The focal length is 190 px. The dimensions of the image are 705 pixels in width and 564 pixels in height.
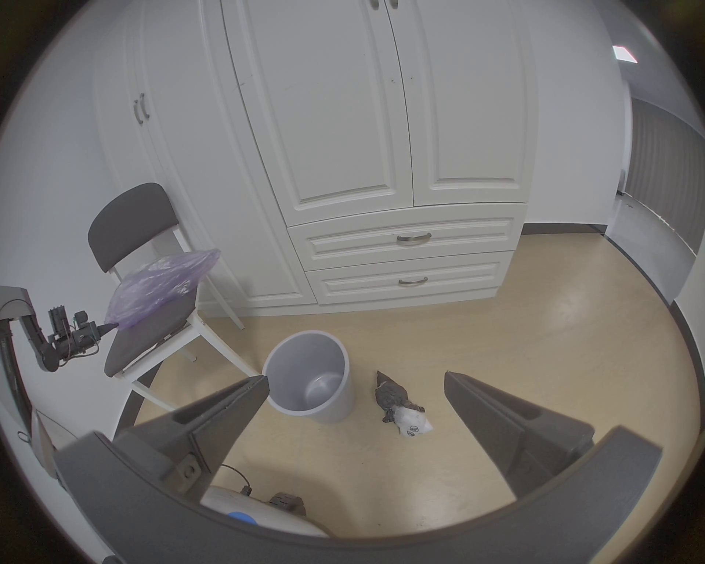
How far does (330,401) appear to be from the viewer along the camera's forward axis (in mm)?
358

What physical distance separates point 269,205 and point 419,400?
2.516ft

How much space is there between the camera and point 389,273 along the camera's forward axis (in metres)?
0.685

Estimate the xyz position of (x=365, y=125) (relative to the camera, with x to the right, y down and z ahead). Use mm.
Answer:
(32, -384, 384)

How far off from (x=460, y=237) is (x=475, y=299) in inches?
14.00

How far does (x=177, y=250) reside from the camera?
651 mm

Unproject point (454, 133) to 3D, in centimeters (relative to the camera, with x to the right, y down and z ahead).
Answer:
(26.0, -37.8, 37.1)

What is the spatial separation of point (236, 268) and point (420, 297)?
77.5 centimetres

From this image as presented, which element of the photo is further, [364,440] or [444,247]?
[444,247]

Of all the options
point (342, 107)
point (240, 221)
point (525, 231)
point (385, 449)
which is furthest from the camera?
point (525, 231)

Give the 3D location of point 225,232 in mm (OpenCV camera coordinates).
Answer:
(-463, -182, 603)

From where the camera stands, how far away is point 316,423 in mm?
519

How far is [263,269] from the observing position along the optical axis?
0.710m

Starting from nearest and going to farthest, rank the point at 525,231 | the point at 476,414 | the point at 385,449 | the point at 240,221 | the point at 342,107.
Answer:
the point at 476,414 < the point at 342,107 < the point at 385,449 < the point at 240,221 < the point at 525,231

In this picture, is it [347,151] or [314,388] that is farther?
[314,388]

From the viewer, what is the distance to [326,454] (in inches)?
17.40

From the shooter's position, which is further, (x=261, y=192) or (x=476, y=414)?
(x=261, y=192)

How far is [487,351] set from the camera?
584mm

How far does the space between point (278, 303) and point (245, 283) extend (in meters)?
0.171

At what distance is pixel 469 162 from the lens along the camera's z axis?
0.412m

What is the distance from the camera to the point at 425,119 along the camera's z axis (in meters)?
0.359

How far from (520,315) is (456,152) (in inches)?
27.55

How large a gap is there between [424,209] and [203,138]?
697mm
